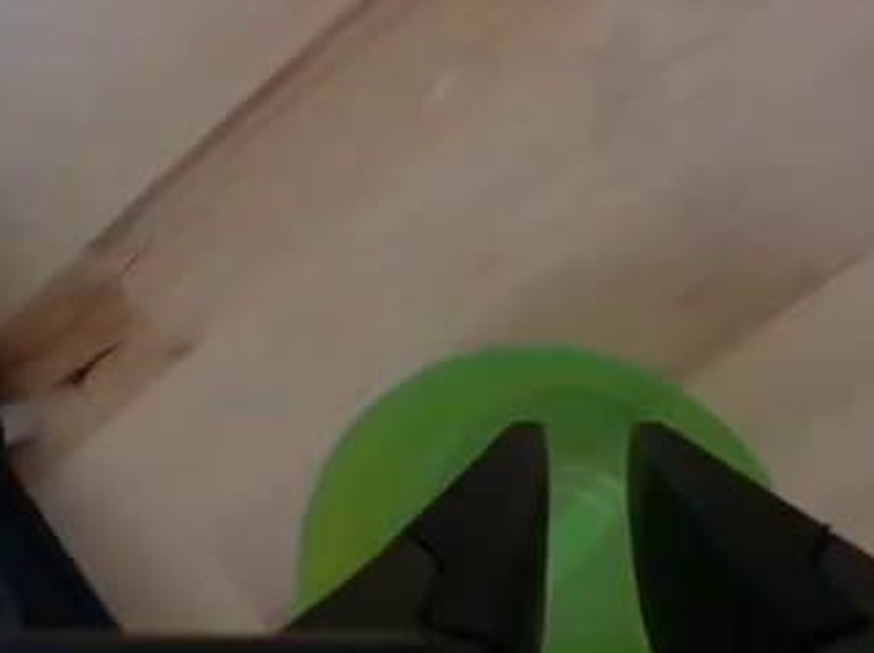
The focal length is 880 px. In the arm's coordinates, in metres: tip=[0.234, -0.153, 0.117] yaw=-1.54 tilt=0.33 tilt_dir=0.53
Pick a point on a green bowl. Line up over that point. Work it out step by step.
Green bowl: pixel (573, 390)
Spot straight below the gripper: (636, 357)
Gap right in the image ≈ -0.018 m
Gap up in the image ≈ -0.009 m
Image right, in the arm's axes = (cos(yaw), sin(yaw)) = (cos(-1.54), sin(-1.54)) = (0.031, -1.000)
Image up, in the arm's axes = (-sin(yaw), cos(yaw)) = (1.000, 0.031)
Move = gap right × image right + gap up × image up = -0.018 × (0.031, -1.000) + (-0.009) × (1.000, 0.031) = (-0.010, 0.018) m
New position = tip + move = (0.234, -0.153) + (-0.010, 0.018) = (0.224, -0.135) m
Length of the move = √((-0.010)² + 0.018²) = 0.021 m
Already lined up (within 0.02 m)? 0.021 ≥ 0.02, so no
